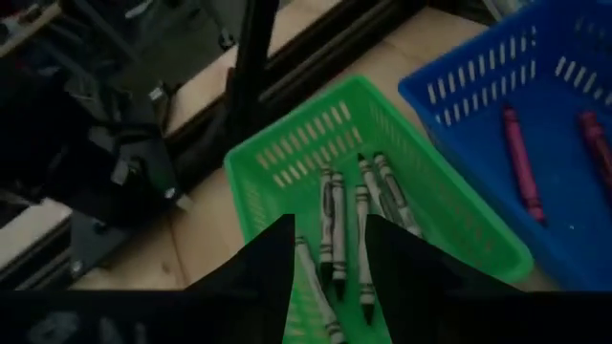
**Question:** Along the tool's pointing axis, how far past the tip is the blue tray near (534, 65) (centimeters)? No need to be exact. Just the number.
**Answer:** 12

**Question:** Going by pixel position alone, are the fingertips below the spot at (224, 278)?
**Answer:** no

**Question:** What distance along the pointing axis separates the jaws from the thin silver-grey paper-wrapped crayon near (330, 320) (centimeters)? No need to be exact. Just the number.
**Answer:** 4

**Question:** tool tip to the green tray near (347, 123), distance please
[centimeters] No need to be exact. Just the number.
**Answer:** 13

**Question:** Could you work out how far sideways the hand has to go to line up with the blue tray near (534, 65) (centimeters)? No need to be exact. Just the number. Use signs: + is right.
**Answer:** +14

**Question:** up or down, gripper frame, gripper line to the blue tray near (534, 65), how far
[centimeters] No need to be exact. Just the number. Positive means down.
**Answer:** -5

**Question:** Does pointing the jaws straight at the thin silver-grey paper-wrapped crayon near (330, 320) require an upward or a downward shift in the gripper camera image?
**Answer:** down

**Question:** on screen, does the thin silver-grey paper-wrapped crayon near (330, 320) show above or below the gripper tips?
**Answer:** below

